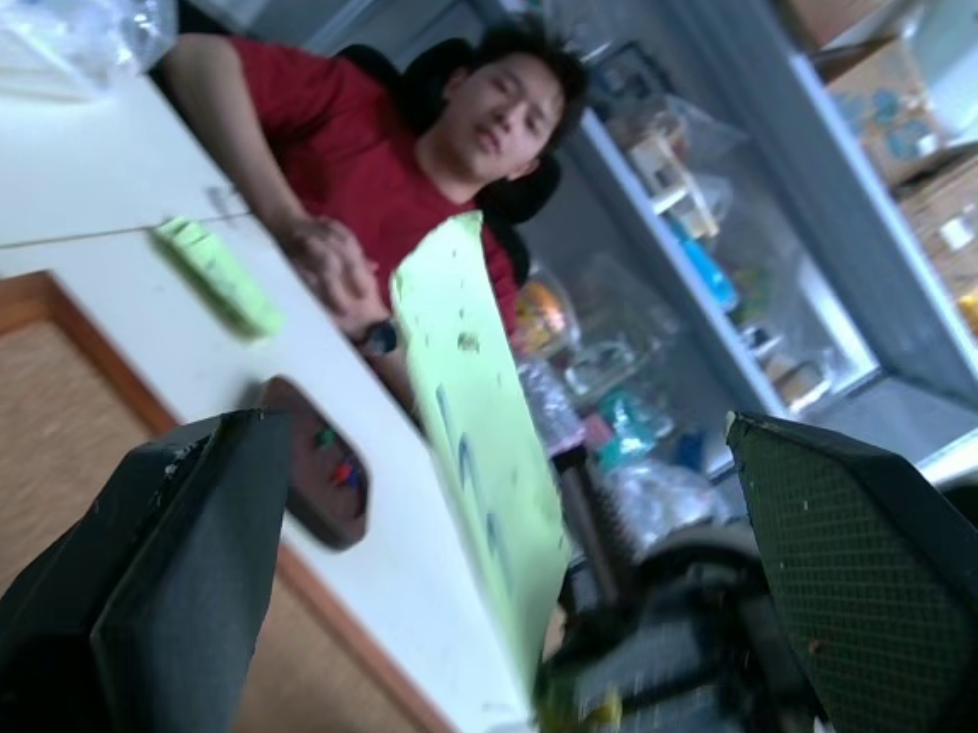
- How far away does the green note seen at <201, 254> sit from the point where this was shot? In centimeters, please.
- That's 43.5 centimeters.
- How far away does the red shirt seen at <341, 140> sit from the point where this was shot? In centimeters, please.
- That's 89.1 centimeters.
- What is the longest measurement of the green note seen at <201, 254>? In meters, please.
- 0.095 meters end to end.
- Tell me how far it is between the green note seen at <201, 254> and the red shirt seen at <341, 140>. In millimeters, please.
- Just about 515 millimeters.
